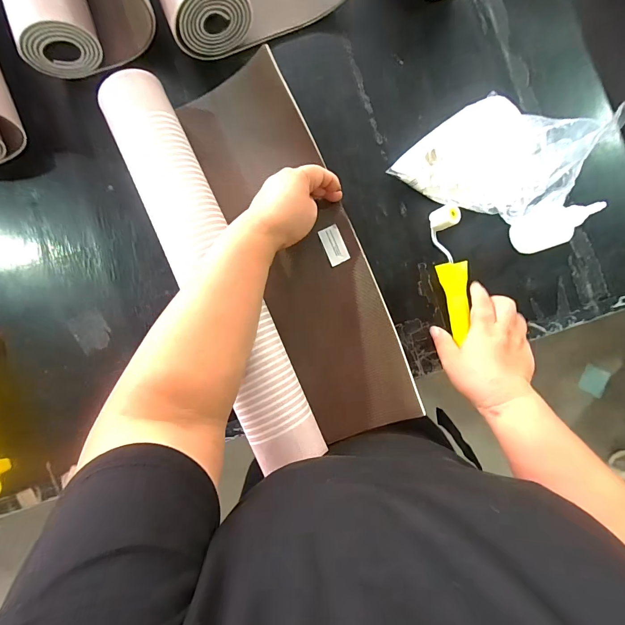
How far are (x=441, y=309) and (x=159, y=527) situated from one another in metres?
0.379

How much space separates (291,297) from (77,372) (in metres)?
0.294

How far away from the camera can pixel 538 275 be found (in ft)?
1.484

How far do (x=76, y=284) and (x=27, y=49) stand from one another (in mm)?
272

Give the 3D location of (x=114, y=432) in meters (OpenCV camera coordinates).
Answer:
(-0.142, 0.085, 0.243)

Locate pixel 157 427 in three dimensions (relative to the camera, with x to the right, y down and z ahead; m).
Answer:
(-0.113, 0.083, 0.247)

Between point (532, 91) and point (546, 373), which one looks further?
point (546, 373)

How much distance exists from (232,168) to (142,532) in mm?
393

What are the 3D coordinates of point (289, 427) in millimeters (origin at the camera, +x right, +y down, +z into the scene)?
(-24, 122, 361)

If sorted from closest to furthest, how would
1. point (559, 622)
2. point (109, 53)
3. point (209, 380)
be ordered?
point (559, 622) → point (209, 380) → point (109, 53)

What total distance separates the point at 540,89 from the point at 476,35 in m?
0.116

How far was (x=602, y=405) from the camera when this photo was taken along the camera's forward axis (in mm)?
1412

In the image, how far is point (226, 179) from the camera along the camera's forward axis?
0.430 metres

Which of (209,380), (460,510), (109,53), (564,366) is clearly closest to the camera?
(460,510)

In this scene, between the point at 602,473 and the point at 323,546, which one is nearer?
the point at 323,546

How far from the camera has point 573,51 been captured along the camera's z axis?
0.470 meters

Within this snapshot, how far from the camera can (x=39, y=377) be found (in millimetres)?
438

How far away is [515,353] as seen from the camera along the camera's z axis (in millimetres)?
370

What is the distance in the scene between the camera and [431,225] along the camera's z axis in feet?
1.438

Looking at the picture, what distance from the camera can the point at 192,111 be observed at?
42.6 cm

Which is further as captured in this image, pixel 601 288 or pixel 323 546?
pixel 601 288

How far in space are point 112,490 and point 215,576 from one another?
73 millimetres

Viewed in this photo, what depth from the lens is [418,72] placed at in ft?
1.538
